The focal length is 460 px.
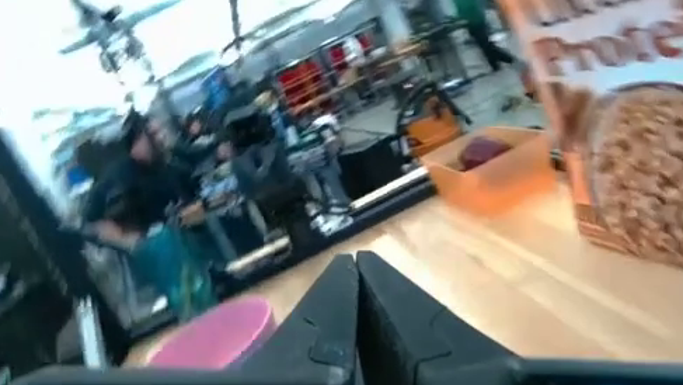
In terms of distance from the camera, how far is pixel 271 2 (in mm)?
4324

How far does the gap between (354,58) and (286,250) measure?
3.97 m

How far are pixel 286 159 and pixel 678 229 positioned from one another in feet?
1.35

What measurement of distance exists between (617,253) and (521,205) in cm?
18.4

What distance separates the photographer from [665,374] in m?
0.04

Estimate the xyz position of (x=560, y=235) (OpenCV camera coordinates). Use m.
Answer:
(0.229, 0.045, 0.497)

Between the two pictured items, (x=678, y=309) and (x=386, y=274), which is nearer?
(x=386, y=274)

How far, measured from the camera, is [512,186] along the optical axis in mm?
619

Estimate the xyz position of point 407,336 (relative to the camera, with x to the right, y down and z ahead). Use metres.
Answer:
(0.009, 0.021, 0.067)

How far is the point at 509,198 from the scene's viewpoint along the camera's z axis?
0.62 m

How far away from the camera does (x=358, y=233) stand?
780mm

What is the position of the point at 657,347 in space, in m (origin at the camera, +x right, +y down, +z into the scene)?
(0.209, 0.103, 0.316)

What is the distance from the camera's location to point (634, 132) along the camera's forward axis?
13.38 inches

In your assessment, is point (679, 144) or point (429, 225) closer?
point (679, 144)

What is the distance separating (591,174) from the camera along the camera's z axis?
1.282 ft

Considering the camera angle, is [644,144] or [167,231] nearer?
[644,144]

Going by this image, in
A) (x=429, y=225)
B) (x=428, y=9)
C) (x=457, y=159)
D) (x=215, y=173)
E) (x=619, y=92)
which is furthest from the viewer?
(x=428, y=9)

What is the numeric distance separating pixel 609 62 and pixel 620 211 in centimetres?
12.4

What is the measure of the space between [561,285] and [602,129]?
0.14 meters

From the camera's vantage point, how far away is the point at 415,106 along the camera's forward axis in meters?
4.32

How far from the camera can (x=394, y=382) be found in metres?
0.07

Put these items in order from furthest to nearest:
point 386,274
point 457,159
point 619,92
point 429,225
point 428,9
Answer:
point 428,9
point 457,159
point 429,225
point 619,92
point 386,274

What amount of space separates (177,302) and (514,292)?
46.4 centimetres
